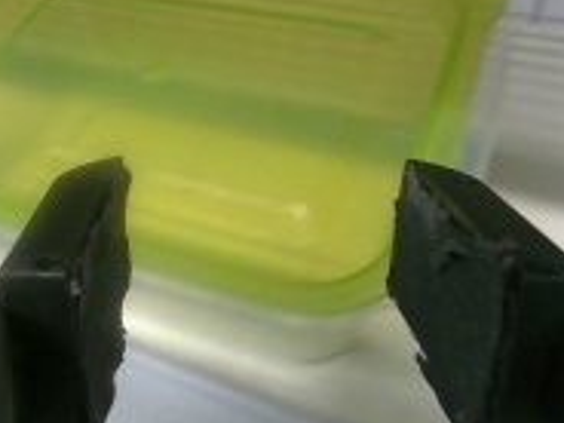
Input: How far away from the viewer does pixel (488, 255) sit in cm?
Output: 7.9 cm
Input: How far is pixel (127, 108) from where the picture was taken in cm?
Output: 22.7 cm
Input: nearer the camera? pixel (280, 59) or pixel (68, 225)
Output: pixel (68, 225)
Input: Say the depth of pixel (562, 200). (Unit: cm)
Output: 19.3 cm
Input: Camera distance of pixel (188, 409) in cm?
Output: 17.7 cm
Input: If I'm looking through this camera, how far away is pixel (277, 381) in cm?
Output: 16.7 cm
